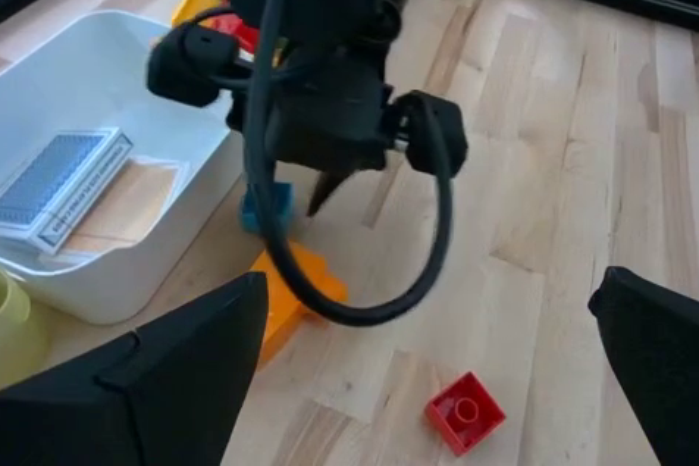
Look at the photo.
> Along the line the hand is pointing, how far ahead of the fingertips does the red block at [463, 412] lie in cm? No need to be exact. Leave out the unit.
12
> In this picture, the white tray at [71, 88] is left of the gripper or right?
left
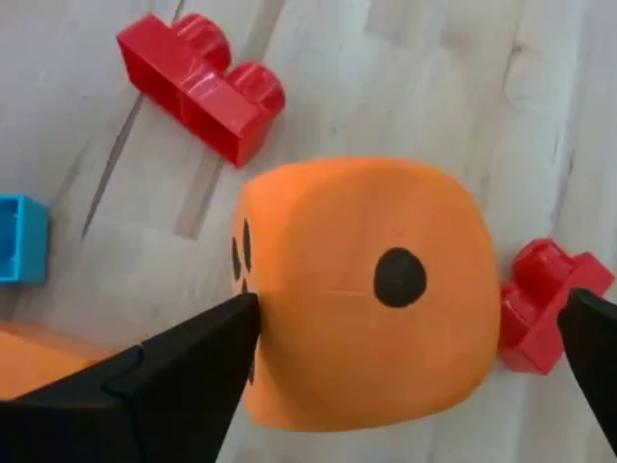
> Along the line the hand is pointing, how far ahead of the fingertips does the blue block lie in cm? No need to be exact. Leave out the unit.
5
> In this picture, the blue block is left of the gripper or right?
left
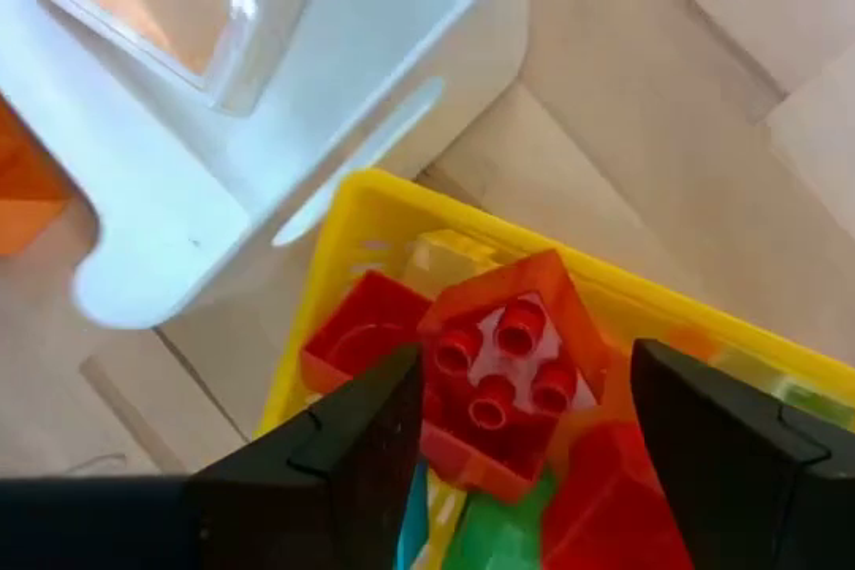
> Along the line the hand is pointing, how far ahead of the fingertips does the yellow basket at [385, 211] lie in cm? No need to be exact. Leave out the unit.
3
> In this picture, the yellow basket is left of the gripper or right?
left
